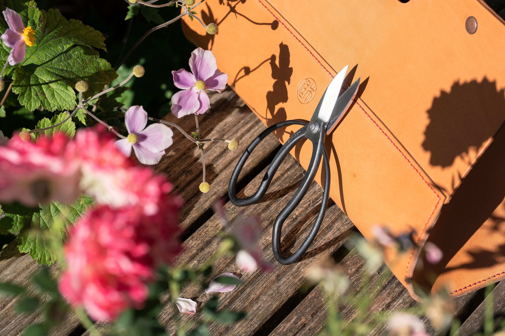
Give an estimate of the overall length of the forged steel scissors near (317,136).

Somewhere around 17 cm.

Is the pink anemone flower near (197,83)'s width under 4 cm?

No.

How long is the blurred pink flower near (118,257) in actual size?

7 cm or so.

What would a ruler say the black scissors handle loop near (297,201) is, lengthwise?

around 12 cm

